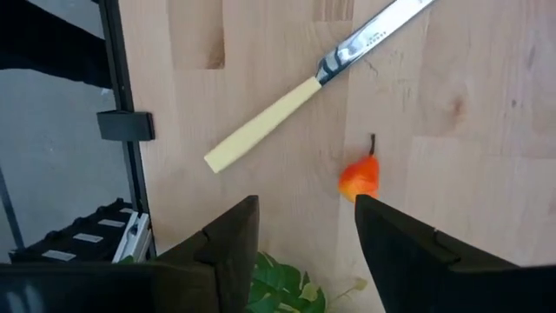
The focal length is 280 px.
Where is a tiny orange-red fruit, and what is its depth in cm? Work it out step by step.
Location: (359, 178)
Edges: (345, 168), (379, 168)
Apparent size = 379 - 345 = 34 px
Actual size ≈ 2.4 cm
Depth = focal length * actual size / apparent size = 280 * 2.4 / 34 = 19.8 cm
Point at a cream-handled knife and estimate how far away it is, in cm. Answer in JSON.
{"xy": [305, 91], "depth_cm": 20.1}
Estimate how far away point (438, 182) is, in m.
0.20
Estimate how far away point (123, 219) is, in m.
0.46
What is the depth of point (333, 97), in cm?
20.5
